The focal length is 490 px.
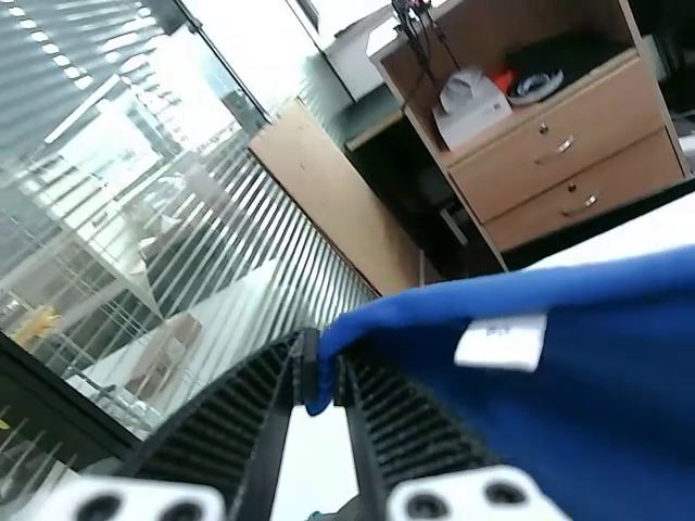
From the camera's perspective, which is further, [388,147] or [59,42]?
[388,147]

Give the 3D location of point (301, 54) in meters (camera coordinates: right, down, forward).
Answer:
(-0.211, -0.937, 2.248)

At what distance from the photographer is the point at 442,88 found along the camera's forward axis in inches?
73.08

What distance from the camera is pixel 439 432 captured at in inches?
3.52

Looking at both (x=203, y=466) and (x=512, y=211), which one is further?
(x=512, y=211)

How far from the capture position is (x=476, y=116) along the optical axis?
1.709 metres

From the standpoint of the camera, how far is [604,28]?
61.01 inches

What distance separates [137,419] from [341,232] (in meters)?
1.039

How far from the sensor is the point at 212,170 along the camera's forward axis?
1267 millimetres

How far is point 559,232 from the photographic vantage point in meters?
1.761

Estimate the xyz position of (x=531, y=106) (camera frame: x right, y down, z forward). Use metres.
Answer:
(0.595, -0.495, 1.591)

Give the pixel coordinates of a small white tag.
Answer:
(500, 342)

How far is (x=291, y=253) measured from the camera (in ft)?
4.639

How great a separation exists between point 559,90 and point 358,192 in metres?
0.779

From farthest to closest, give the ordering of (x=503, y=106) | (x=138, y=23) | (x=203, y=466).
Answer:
(x=503, y=106), (x=138, y=23), (x=203, y=466)

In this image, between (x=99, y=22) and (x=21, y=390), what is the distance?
91.2 centimetres

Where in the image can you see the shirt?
(565,359)

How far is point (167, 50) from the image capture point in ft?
4.352

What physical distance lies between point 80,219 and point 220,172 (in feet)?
1.556
